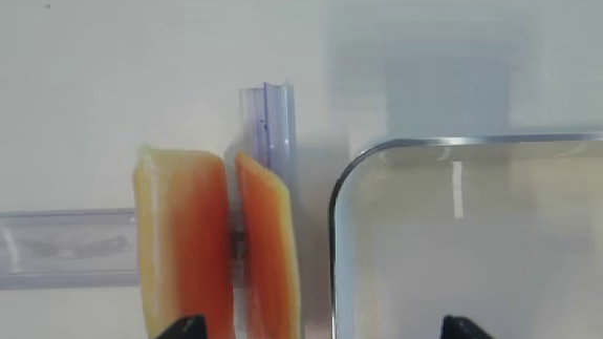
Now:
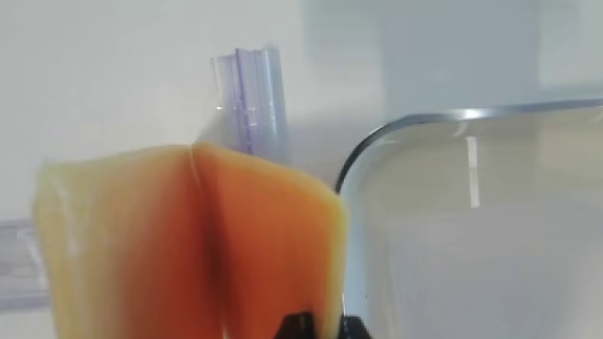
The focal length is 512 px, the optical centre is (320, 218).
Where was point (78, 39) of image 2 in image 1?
[132, 68]
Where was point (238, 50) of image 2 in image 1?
[265, 84]
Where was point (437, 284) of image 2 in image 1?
[422, 286]
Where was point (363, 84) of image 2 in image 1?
[364, 114]
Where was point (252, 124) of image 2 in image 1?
[271, 145]
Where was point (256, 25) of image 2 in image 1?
[278, 63]
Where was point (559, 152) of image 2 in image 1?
[525, 176]
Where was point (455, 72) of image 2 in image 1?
[440, 107]
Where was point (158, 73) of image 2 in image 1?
[196, 99]
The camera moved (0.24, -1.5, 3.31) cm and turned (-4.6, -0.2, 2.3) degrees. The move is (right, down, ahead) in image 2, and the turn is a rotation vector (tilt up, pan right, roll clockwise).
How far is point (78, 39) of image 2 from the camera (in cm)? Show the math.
In image 1: (132, 68)
Lens distortion: small
Without the rotation = (132, 68) rotated by (4.6, 0.2, -2.3) degrees = (122, 30)
Shift in x = 122 − 78 = 44 px
Pixels from centre = 122 − 320 = -198 px
Depth = (focal length × move right − pixels from centre × move ahead) ÷ shift = (512 × 0.24 − (-198) × 3.31) ÷ 44 = (122.88 − (-655.38)) ÷ 44 = 778.26 ÷ 44 = 17.7 cm
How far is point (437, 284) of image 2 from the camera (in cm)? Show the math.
In image 1: (422, 286)
Lens distortion: small
Without the rotation = (422, 286) rotated by (4.6, 0.2, -2.3) degrees = (425, 240)
Shift in y = 240 − 284 = -44 px
Pixels from centre = 240 − 218 = 22 px
Depth = (focal length × move down − pixels from centre × move ahead) ÷ shift = (512 × (-1.5) − 22 × 3.31) ÷ (-44) = (-768 − 72.82) ÷ (-44) = -840.82 ÷ (-44) = 19.1 cm
